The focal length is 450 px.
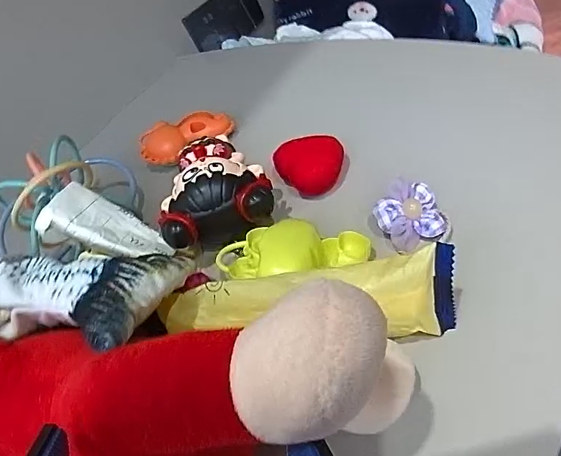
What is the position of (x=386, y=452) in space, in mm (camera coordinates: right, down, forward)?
(48, 89, 164)

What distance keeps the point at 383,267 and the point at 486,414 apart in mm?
79

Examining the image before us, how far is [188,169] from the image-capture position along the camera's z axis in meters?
0.268

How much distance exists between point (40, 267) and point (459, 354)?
7.55 inches

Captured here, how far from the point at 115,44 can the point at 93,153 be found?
0.509 ft

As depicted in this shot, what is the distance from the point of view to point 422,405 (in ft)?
0.571

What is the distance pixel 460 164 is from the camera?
0.267 m

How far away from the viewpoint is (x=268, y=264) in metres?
0.213

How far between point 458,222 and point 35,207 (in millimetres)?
262

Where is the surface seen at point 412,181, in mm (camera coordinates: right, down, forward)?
(82, -30, 265)

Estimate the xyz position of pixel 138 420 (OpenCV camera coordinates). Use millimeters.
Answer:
(-36, 50, 103)

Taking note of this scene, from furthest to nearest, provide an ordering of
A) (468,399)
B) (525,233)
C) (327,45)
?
1. (327,45)
2. (525,233)
3. (468,399)

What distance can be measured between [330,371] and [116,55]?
52.1cm

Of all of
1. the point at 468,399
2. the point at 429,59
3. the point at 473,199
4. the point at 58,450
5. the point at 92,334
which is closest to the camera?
the point at 58,450

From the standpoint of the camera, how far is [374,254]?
233 millimetres

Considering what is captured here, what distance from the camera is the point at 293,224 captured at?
227 millimetres

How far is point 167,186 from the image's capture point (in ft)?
1.144

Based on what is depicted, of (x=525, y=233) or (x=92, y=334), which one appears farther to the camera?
(x=525, y=233)

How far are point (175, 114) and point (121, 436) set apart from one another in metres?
0.383

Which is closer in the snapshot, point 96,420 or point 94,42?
point 96,420

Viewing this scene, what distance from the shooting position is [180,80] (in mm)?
505

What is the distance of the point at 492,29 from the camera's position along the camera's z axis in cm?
72.1

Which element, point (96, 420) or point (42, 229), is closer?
point (96, 420)
